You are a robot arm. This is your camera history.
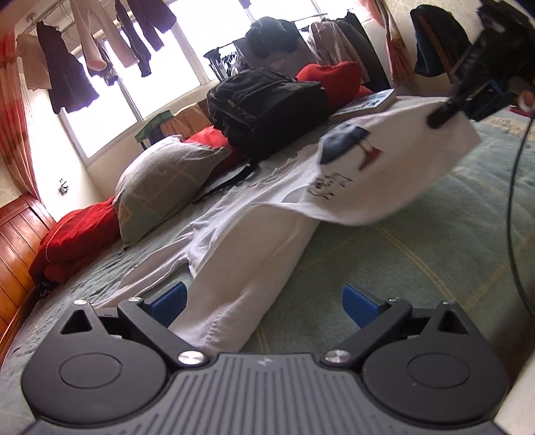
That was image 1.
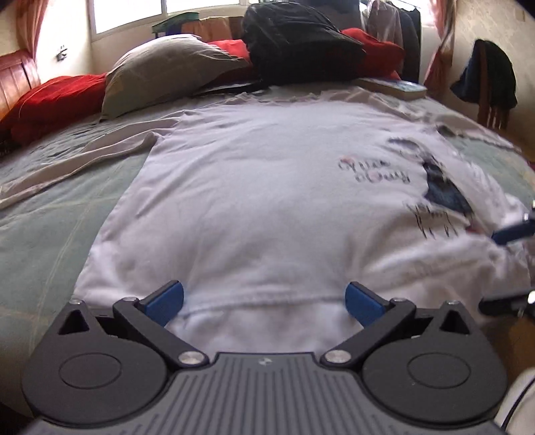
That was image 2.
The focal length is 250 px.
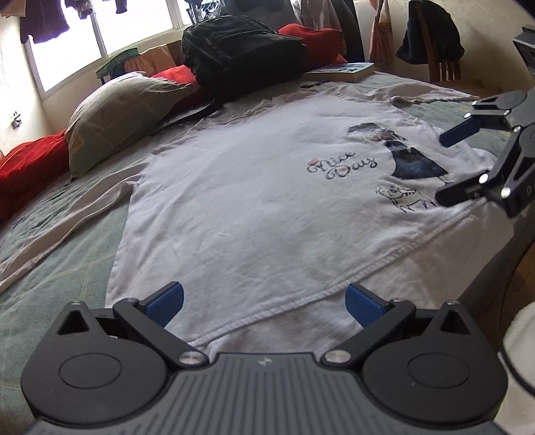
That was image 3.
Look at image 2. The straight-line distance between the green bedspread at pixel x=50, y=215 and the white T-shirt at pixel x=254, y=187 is 9.5 inches.
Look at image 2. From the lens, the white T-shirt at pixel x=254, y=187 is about 8.7 inches away.
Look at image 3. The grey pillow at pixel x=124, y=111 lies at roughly 22.8 inches from the camera.
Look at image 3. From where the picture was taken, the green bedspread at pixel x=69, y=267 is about 9.2 inches away.
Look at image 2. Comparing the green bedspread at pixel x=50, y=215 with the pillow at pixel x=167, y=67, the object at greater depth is the pillow.
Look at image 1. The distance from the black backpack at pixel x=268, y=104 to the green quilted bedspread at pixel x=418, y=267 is 24.5 inches.
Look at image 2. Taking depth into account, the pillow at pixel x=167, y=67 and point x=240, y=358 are 29.5 inches apart.
